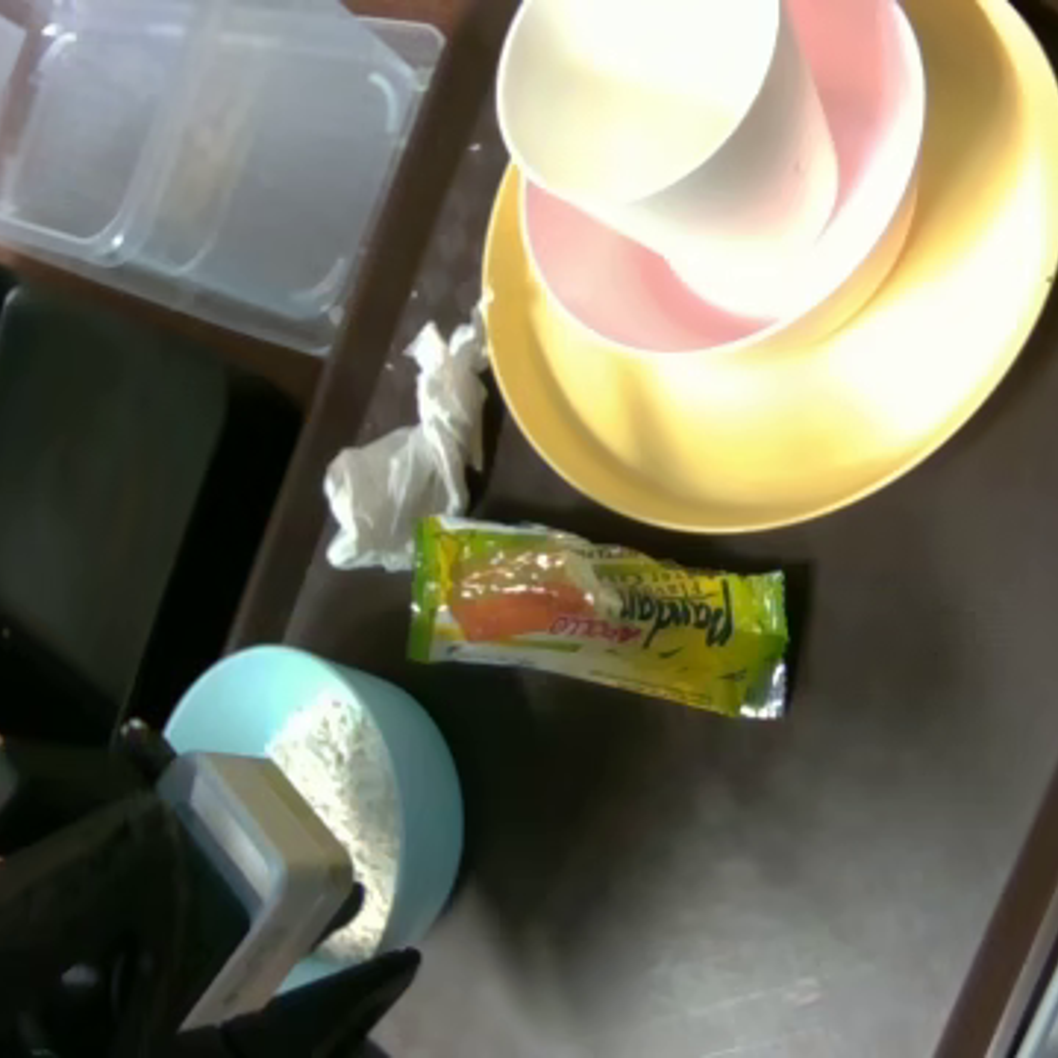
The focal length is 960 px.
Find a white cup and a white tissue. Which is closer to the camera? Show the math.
White cup: at (656, 92), depth ≈ 23.1 cm
White tissue: at (395, 480), depth ≈ 32.5 cm
Comparison: 23.1 < 32.5
Answer: white cup
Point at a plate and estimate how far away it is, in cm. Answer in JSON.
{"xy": [736, 442], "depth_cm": 29.4}
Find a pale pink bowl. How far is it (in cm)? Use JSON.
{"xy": [650, 307], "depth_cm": 29.2}
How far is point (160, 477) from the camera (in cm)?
42.7
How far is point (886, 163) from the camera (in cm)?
24.4
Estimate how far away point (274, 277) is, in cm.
35.8
